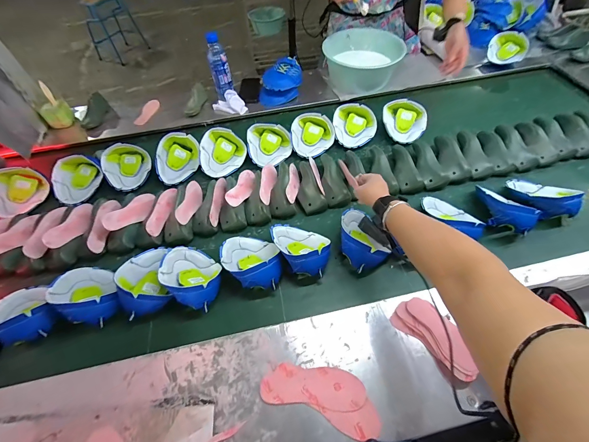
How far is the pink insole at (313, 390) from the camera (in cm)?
51.8
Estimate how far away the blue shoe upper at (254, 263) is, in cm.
66.2
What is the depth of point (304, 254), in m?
0.638
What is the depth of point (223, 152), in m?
0.843
